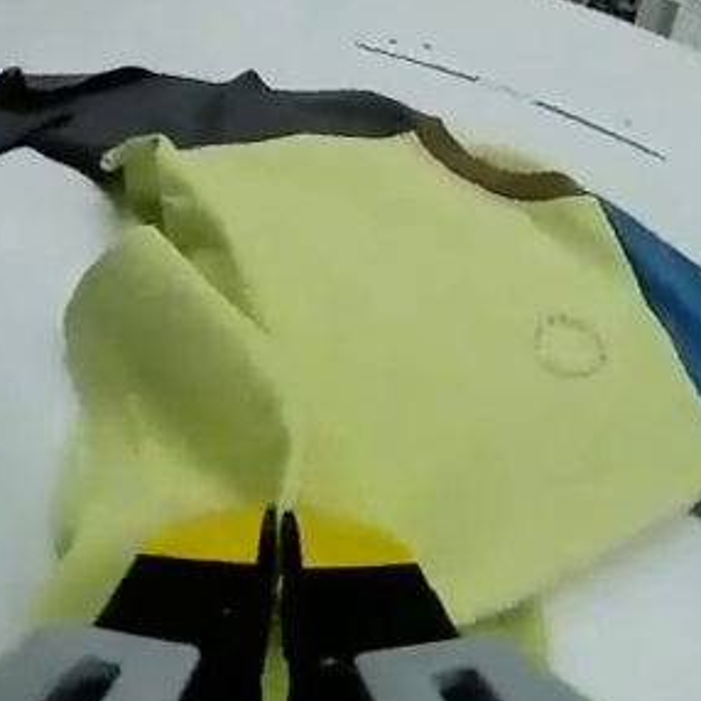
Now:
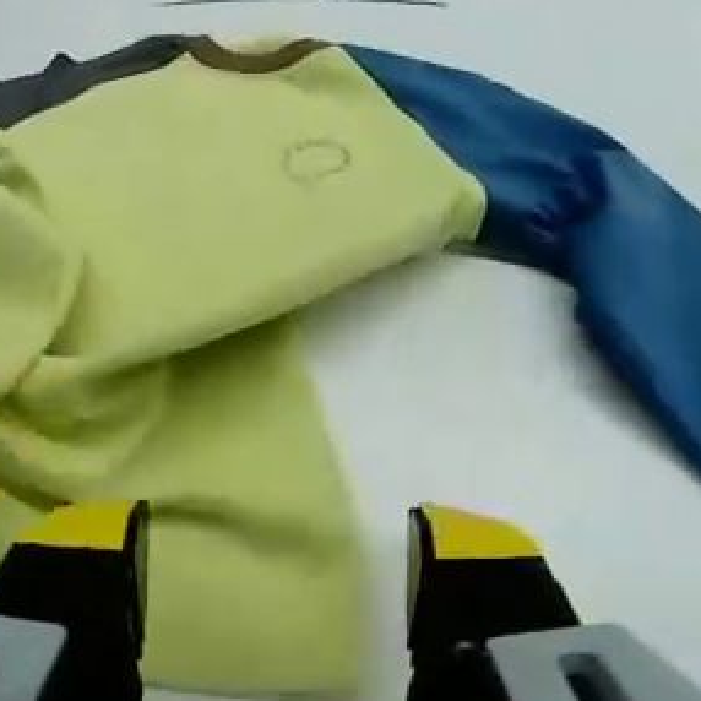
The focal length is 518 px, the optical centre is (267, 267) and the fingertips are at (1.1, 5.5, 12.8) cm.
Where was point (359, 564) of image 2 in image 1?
out of view
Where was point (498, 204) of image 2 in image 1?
out of view
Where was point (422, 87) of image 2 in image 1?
[668, 279]
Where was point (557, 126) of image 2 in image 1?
out of view
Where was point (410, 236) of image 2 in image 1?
[673, 500]
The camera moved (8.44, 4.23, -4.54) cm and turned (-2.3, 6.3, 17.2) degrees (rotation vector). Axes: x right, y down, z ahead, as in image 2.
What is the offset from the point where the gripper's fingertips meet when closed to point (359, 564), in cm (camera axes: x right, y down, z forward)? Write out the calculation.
Same point in image 1: out of view, so can't triangulate
Depth by eye: about 12.1 cm
Right of the camera: about 2.5 cm
Down from the camera: about 7.9 cm
From the fingertips = (right, down, depth) - fingertips = (2.5, 7.9, 12.1) - (1.1, 5.5, 12.8) = (1.4, 2.4, -0.7) cm
Between the fingers? no
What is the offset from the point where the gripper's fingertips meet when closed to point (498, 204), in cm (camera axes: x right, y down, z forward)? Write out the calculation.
Same point in image 1: out of view, so can't triangulate
Depth by eye: about 18.6 cm
Right of the camera: about 9.0 cm
Down from the camera: about -2.4 cm
From the fingertips = (right, down, depth) - fingertips = (9.0, -2.4, 18.6) - (1.1, 5.5, 12.8) = (7.9, -7.9, 5.8) cm
Between the fingers? no
